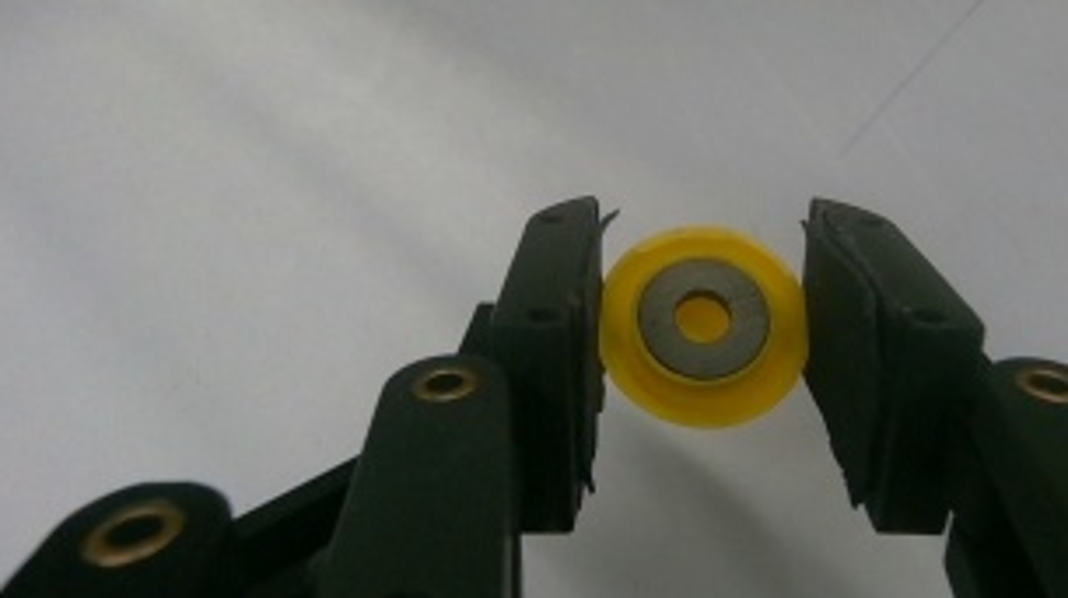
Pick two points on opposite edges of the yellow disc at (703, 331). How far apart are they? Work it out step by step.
Actual span: about 2.3 cm
Edges: (703, 229), (703, 424)
Span in the image = 424 - 229 = 195 px
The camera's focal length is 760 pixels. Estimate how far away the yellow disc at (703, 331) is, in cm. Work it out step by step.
Distance from the camera = focal length * actual span / span in the image = 760 * 2.3 / 195 = 9.0 cm
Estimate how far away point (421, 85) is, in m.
0.198
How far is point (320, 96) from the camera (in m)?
0.198
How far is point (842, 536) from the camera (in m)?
0.125
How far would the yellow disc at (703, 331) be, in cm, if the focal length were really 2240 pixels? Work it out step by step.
Distance from the camera = focal length * actual span / span in the image = 2240 * 2.3 / 195 = 26.4 cm
